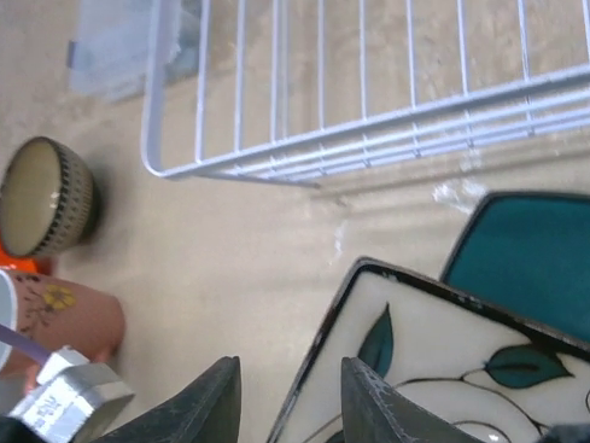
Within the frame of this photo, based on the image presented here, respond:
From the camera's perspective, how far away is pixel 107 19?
48.7 centimetres

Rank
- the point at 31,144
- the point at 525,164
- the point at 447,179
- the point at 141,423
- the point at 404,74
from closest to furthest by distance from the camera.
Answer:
the point at 141,423
the point at 525,164
the point at 447,179
the point at 404,74
the point at 31,144

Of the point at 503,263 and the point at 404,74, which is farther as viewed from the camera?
the point at 404,74

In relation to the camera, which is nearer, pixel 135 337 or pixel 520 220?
pixel 520 220

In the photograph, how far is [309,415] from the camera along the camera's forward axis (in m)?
0.215

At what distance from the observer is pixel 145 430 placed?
0.084 meters

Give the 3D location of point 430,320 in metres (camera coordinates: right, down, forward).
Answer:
(0.054, 0.039, 0.207)

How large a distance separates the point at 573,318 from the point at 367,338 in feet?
0.297

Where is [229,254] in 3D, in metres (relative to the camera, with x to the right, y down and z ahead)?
(-0.049, 0.025, 0.393)

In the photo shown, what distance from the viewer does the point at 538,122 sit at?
0.276 meters

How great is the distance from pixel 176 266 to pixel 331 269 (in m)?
0.148

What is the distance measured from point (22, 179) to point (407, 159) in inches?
14.21

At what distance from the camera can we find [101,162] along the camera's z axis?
0.515 m

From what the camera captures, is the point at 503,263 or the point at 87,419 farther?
the point at 503,263

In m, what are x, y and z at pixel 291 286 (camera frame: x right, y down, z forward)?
(-0.003, 0.044, 0.355)

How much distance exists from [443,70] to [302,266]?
0.152m

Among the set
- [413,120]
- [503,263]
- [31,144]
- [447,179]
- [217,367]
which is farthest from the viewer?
[31,144]

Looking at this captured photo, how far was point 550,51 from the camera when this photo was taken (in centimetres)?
28.2

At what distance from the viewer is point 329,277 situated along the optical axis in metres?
0.338

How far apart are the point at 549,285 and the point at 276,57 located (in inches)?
10.12

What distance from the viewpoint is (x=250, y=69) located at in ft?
1.362

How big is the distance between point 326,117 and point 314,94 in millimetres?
22

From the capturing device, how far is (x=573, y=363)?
7.30 inches
